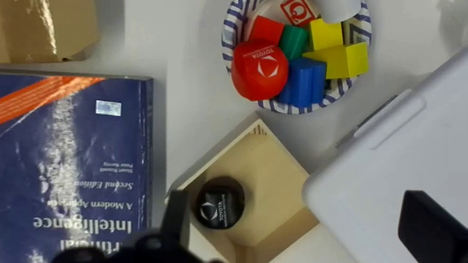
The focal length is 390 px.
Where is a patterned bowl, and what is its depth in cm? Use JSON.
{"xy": [233, 31], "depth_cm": 40.0}
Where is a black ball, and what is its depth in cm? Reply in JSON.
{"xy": [220, 204], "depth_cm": 41.3}
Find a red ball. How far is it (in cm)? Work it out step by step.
Location: (260, 70)
Opposite edges: (259, 39), (259, 101)
Span in the image = 101 − 39 = 62 px
Physical span ≈ 5.8 cm
Depth = focal length × physical span ÷ span in the image = 390 × 5.8 ÷ 62 = 36.5 cm
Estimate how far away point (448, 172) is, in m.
0.350
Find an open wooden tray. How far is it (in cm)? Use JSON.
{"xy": [276, 180], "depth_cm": 46.5}
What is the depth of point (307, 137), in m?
0.462
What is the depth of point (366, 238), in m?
0.358
